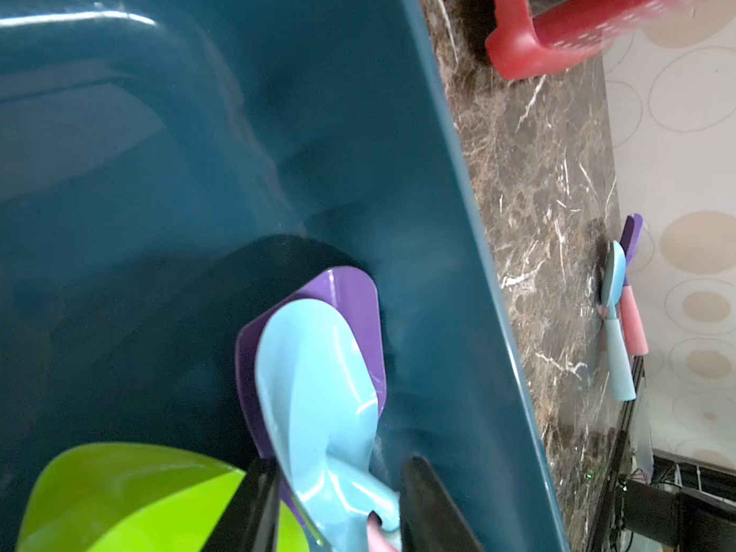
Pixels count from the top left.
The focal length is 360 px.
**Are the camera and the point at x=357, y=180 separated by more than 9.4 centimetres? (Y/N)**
Y

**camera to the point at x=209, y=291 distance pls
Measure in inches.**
4.5

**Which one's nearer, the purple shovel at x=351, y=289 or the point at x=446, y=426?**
purple shovel at x=351, y=289

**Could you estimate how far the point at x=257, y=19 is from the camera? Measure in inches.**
3.9

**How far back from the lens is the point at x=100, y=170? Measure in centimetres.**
9.2

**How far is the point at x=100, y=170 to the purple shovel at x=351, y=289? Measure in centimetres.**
8.5

